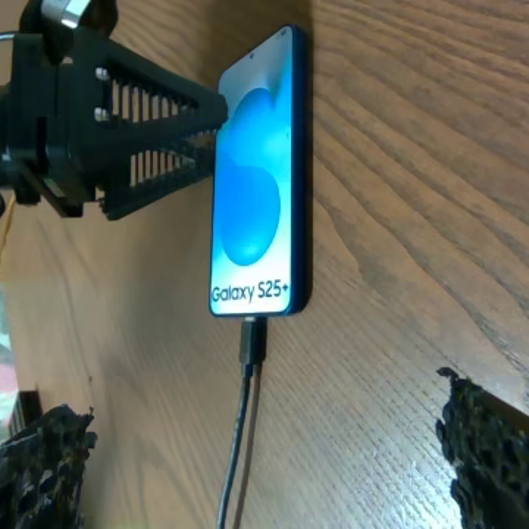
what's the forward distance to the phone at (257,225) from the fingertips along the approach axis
Around 0.166 m forward.

